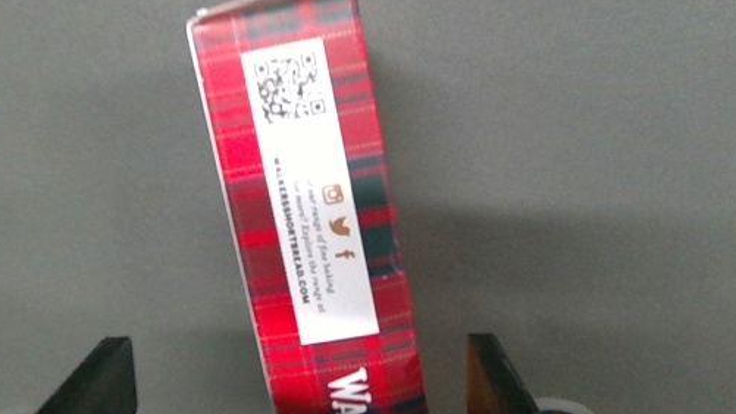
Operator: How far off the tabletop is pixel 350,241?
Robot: Measured up from the tabletop, pixel 350,241 is at 9.5 centimetres.
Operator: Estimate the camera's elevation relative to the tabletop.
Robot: The camera is 23.1 centimetres above the tabletop.
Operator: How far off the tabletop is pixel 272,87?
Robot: Pixel 272,87 is 9.8 centimetres above the tabletop.
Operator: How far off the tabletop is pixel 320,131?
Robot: Pixel 320,131 is 9.7 centimetres above the tabletop.
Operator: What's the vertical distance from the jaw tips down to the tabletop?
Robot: The tool tip's height over the tabletop is 7.5 centimetres.
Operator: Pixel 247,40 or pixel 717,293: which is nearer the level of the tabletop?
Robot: Of pixel 247,40 and pixel 717,293, pixel 717,293 is lower.
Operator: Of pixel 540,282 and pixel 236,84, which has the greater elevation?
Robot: The one that's higher is pixel 236,84.
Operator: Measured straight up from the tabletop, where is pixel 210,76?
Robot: Relative to the tabletop, the height of pixel 210,76 is 9.8 centimetres.
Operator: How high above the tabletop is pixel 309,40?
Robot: Pixel 309,40 is 9.8 centimetres above the tabletop.
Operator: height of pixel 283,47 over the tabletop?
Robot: Relative to the tabletop, the height of pixel 283,47 is 9.8 centimetres.
